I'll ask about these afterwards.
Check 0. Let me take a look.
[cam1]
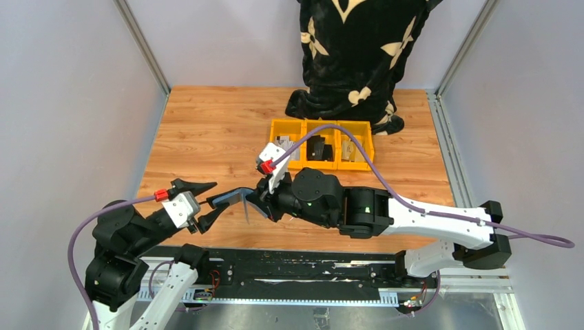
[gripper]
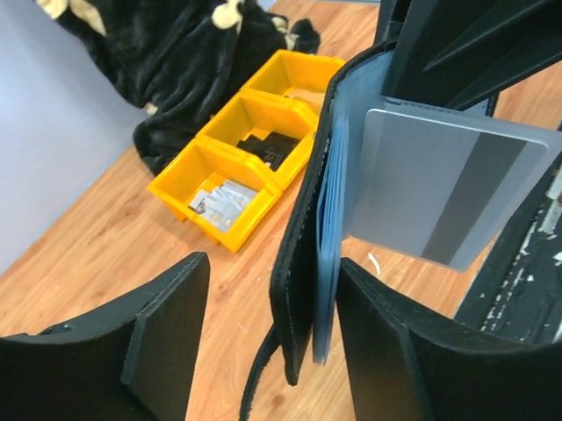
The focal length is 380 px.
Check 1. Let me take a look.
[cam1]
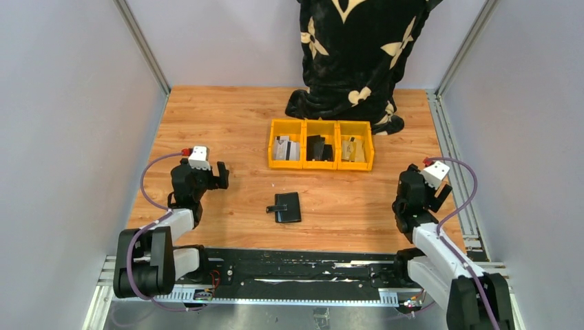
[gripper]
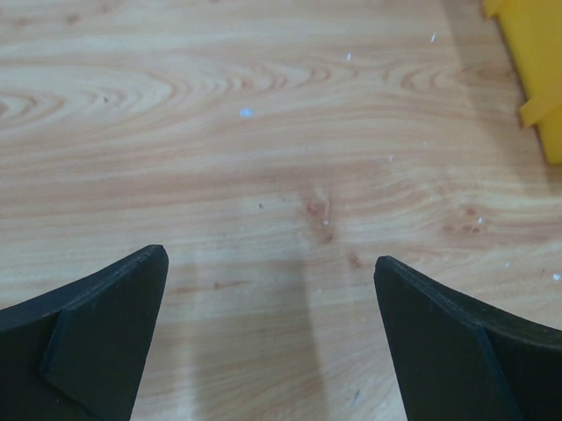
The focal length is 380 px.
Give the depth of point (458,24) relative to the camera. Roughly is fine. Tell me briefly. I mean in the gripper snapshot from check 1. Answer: It's about 27 cm away.
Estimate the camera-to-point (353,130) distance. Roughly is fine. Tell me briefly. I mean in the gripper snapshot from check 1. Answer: 24 cm or so.
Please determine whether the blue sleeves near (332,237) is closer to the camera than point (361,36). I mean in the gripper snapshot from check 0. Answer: Yes.
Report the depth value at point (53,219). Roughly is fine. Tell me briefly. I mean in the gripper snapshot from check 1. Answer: I'd say 20 cm.
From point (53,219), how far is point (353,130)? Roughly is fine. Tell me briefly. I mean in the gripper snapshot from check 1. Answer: Best guess: 18 cm.
